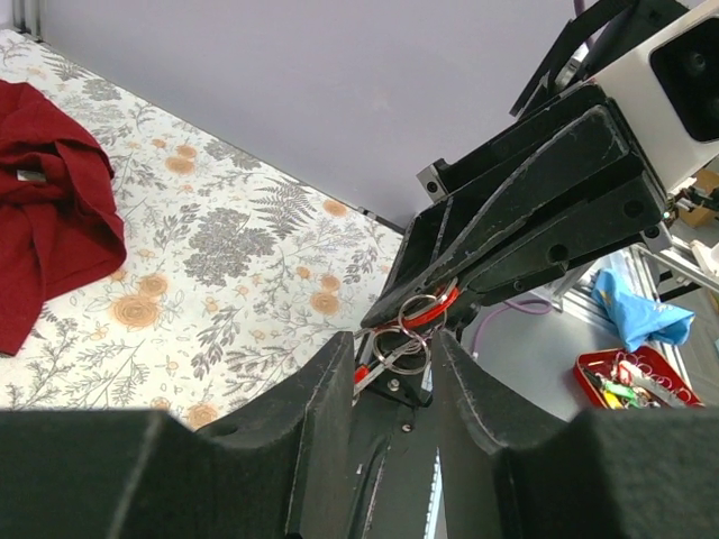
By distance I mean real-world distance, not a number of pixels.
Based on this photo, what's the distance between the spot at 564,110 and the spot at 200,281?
49.0 cm
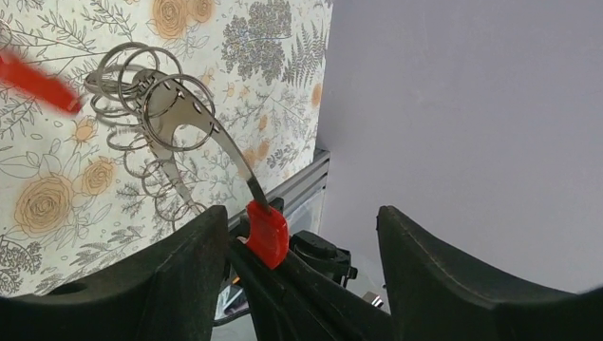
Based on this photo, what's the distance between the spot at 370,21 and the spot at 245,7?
33.3 cm
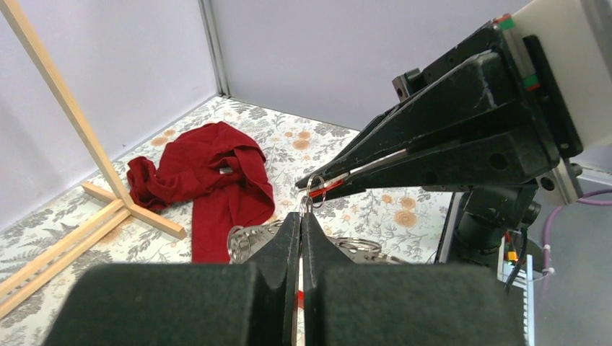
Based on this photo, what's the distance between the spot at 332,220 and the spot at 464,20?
45.8 cm
